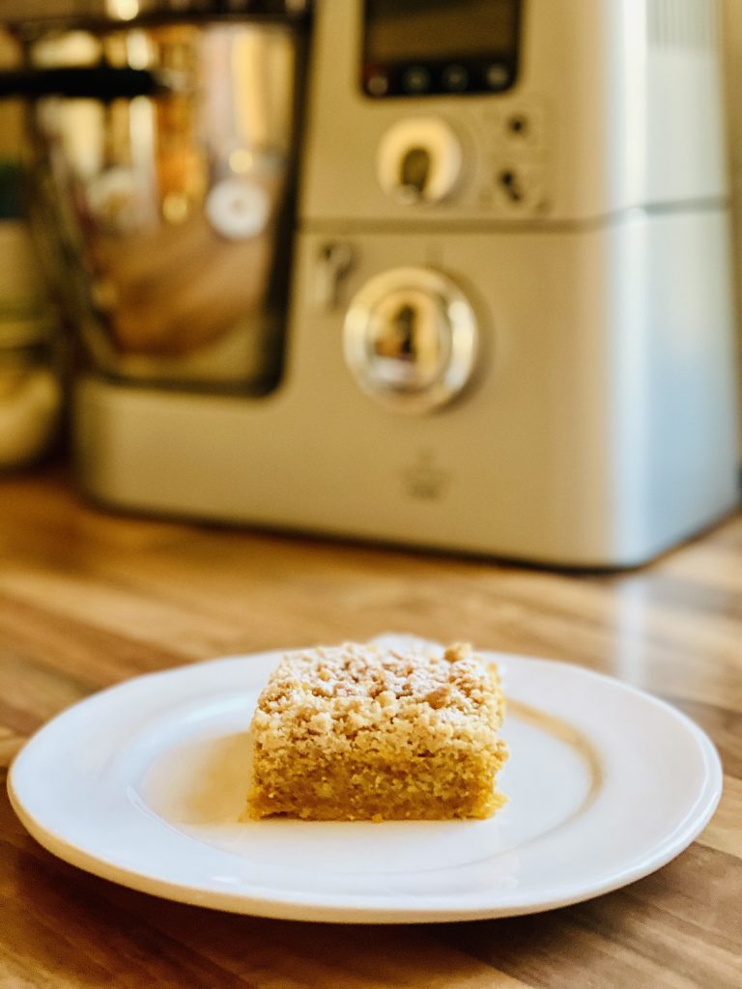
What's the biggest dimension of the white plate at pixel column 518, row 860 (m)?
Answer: 0.19 m
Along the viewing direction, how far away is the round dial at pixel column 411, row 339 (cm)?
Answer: 86 cm
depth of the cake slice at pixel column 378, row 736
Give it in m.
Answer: 0.54 m
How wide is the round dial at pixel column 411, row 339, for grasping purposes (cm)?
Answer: 6 cm
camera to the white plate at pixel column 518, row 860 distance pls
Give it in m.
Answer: 0.52 m
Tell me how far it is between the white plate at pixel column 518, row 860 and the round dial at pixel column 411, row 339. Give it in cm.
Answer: 38 cm
